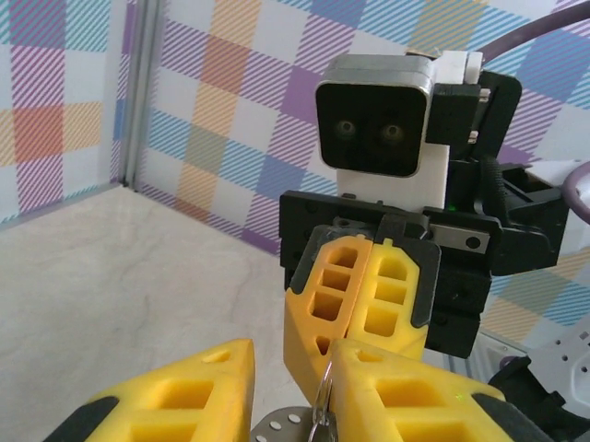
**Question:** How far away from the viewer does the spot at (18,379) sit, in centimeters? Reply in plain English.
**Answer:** The spot at (18,379) sits 36.4 cm from the camera.

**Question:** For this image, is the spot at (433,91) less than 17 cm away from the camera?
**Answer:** Yes.

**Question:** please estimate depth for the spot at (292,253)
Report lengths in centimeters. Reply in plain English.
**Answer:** The z-distance from the camera to the spot at (292,253) is 18.7 cm.

